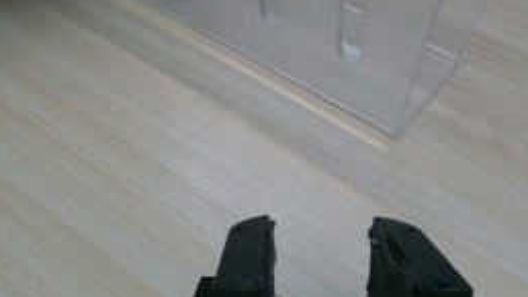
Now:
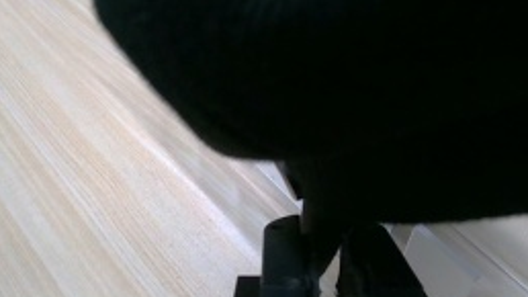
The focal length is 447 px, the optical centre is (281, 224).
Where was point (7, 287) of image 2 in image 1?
out of view
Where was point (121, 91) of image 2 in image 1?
out of view
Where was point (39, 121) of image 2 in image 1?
out of view
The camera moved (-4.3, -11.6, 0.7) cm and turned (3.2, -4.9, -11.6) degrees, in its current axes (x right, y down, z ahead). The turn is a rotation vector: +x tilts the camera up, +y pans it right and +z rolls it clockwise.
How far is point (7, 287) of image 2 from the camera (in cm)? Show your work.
Match in image 1: out of view, so can't triangulate
Depth by eye ~ 21.2 cm
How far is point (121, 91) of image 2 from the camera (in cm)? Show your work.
Match in image 1: out of view, so can't triangulate
Depth by eye ~ 28.8 cm
